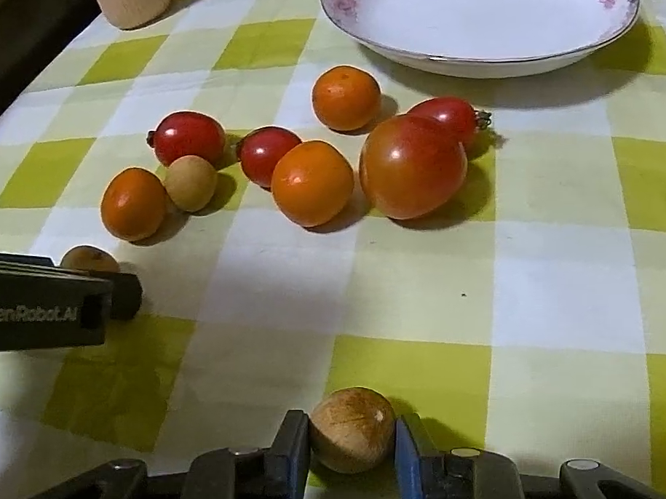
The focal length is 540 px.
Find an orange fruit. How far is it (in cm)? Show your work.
Pixel: (314, 180)
Edges: (283, 213), (341, 154)
Apparent span = √((341 - 283)² + (213 - 154)²) = 83 px
Physical span ≈ 3.3 cm
Depth = focal length × physical span / apparent span = 540 × 3.3 / 83 = 21.5 cm
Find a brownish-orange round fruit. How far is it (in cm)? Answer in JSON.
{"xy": [135, 196], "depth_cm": 21.8}
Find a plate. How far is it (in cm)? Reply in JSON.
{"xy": [447, 0], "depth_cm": 29.8}
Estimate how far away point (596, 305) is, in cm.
18.4
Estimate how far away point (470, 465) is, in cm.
10.0
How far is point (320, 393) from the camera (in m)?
0.18
